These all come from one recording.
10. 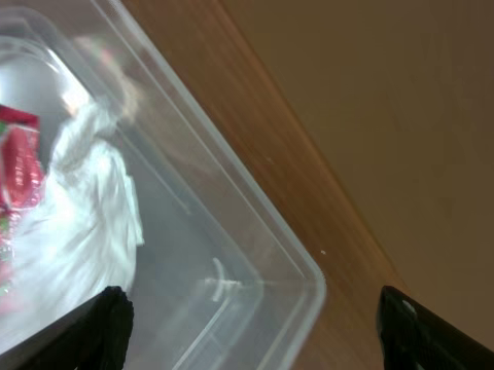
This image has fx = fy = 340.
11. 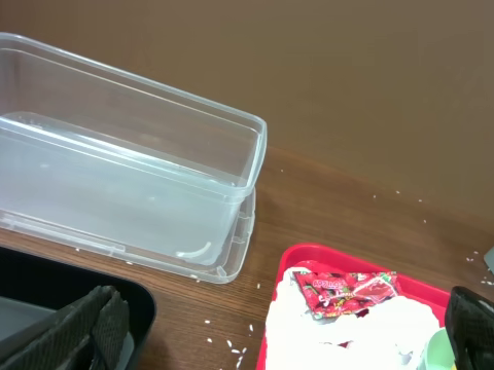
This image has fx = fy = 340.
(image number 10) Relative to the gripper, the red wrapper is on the left.
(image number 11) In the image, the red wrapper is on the right.
